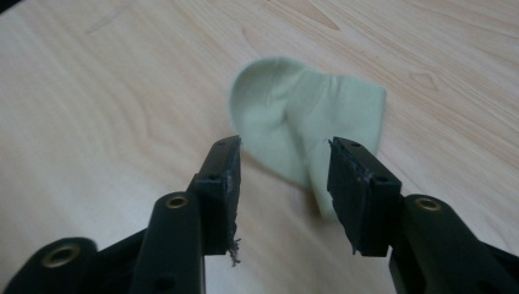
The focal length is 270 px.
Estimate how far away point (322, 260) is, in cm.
15.2
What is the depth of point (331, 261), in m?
0.15
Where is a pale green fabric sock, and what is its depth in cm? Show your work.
Location: (298, 107)
Opposite edges: (270, 169), (331, 74)
Size in pixels = √((331 - 270)² + (169 - 74)²) = 113 px
True size ≈ 7.1 cm
Distance from the camera = focal length × true size / size in pixels = 270 × 7.1 / 113 = 17.0 cm
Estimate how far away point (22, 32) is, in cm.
22.7
